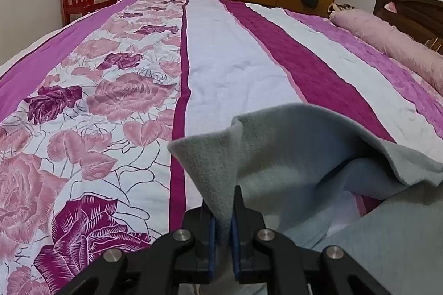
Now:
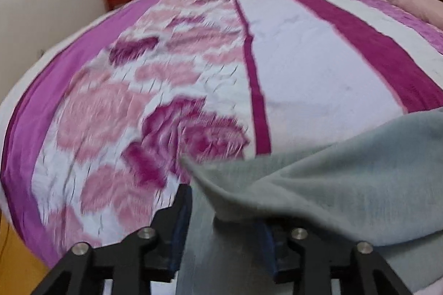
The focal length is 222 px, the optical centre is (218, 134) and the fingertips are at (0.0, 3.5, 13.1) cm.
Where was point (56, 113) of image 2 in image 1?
out of view
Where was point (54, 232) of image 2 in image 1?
out of view
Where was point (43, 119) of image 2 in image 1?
out of view
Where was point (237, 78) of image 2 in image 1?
[158, 169]
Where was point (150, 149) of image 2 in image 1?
[62, 255]
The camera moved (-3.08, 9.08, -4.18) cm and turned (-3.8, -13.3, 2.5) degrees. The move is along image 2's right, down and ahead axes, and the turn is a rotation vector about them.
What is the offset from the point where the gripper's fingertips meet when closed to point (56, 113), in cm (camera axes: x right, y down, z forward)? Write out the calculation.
In image 1: out of view, so can't triangulate
Depth ~ 24.0 cm
Right of the camera ~ -21.7 cm
Down from the camera ~ -2.7 cm
Offset = (right, down, depth) - fingertips = (-21.7, -2.7, 24.0) - (0.0, 3.5, 13.1) = (-21.7, -6.2, 10.9) cm
Between the fingers? no
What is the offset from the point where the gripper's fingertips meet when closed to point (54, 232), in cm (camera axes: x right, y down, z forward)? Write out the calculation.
In image 1: out of view, so can't triangulate
Depth ~ 17.4 cm
Right of the camera ~ -17.6 cm
Down from the camera ~ 10.6 cm
Offset = (right, down, depth) - fingertips = (-17.6, 10.6, 17.4) - (0.0, 3.5, 13.1) = (-17.6, 7.1, 4.3) cm
Between the fingers? no
